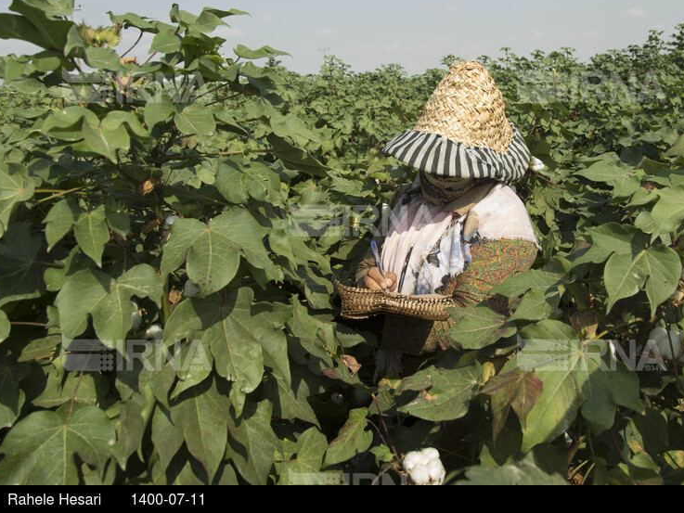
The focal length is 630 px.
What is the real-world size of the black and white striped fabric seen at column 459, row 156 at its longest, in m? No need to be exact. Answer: Approx. 0.37 metres.
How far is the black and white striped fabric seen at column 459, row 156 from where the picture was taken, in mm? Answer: Approx. 1562 millimetres.
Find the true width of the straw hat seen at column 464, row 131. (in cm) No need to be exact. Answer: Approx. 35 centimetres.
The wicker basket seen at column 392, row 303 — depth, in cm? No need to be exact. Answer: Approx. 146 centimetres.
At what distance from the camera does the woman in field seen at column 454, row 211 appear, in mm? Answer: Approx. 1673 millimetres.
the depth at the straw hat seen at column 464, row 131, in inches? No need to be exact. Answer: Approx. 64 inches.
